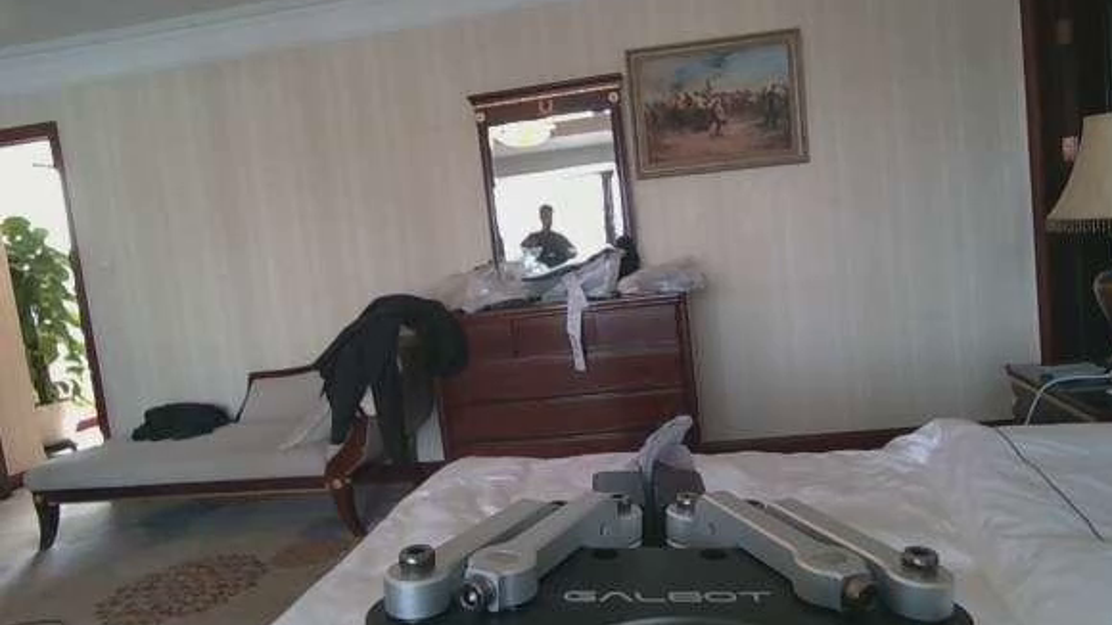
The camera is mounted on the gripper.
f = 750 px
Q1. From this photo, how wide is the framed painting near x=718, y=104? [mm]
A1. Around 807 millimeters across.

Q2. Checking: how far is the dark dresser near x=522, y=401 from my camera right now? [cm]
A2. 334.8 centimeters.

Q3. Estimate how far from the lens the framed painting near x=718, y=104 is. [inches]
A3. Roughly 139.8 inches.

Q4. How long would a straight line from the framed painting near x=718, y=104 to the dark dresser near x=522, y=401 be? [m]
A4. I get 1.663 meters.

